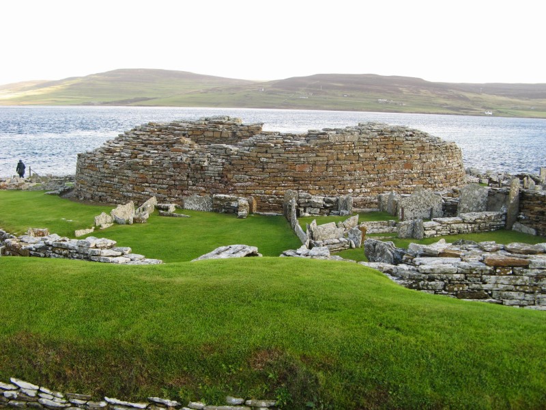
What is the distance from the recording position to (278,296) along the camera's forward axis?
860 cm

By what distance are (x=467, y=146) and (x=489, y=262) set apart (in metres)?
74.0

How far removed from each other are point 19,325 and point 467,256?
28.1ft

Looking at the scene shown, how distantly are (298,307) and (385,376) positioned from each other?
6.46ft

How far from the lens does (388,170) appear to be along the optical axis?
2252cm

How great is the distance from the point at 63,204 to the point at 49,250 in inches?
361

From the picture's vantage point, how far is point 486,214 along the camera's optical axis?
1627 centimetres

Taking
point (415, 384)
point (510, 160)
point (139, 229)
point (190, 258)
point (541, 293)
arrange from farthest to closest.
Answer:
point (510, 160), point (139, 229), point (190, 258), point (541, 293), point (415, 384)

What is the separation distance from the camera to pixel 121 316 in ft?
27.1

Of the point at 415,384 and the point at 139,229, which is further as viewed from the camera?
the point at 139,229

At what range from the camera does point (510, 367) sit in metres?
6.72

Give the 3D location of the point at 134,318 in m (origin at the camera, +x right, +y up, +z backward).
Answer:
(-2.17, -1.78, -8.16)

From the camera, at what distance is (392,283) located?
9.84 metres

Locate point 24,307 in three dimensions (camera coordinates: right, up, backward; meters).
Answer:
(-4.12, -1.69, -8.64)

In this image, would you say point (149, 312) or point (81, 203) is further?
point (81, 203)

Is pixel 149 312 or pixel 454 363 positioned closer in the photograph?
pixel 454 363

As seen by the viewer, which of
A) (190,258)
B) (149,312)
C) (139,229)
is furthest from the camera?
(139,229)

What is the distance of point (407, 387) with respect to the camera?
6555mm

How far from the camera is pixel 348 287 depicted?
9008 millimetres

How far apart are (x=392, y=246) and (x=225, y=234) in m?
5.79

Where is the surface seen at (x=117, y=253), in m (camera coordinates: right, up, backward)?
(-3.84, -1.19, -12.87)

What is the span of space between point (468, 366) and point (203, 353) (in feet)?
11.8

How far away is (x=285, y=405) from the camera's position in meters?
6.72
